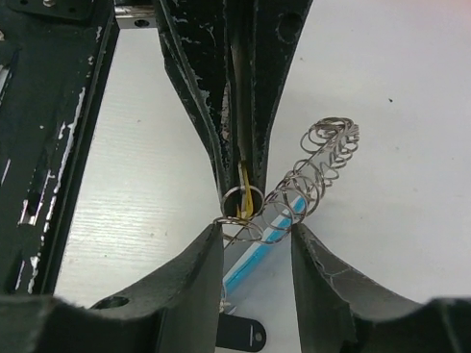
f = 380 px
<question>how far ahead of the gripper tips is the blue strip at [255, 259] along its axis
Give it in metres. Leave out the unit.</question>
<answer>0.052</answer>
